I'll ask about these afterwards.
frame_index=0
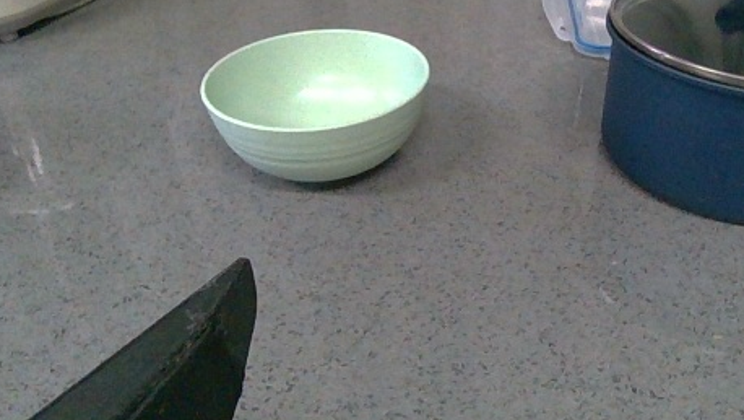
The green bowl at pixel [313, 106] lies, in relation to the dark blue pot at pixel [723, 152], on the left side of it in the image.
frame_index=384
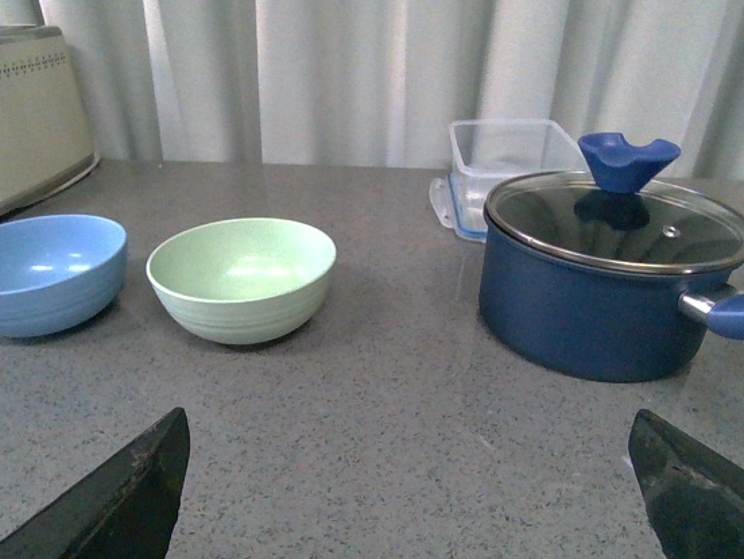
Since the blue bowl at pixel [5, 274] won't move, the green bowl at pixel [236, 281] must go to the left in the image to meet it.
